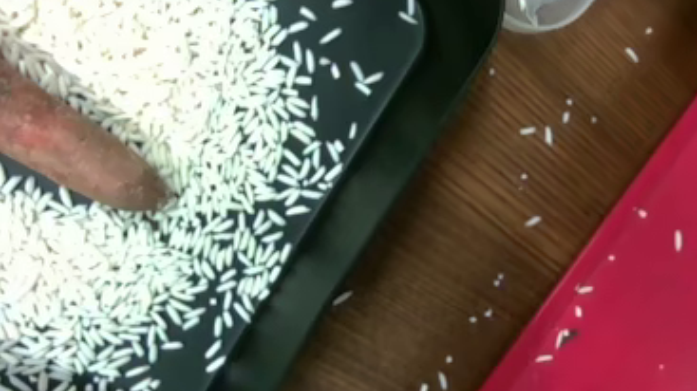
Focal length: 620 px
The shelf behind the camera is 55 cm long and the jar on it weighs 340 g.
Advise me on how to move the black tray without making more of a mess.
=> Keep it level and move it slowly so the loose grains on it don't slide off.
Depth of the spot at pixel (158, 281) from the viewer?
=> About 18.7 centimetres
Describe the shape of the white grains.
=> Most of them are small, slender and elongated.
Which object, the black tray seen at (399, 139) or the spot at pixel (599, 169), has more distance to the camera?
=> The spot at pixel (599, 169)
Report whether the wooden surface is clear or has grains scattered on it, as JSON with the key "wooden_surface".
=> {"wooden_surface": "grains scattered on it"}
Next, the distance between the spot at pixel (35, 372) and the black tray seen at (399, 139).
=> About 12.3 centimetres
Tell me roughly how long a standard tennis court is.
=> A standard tennis court is about 23.8 metres long.
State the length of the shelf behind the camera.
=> The shelf is 55 cm long.
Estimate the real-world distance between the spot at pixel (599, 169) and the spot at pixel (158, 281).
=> About 14.7 centimetres
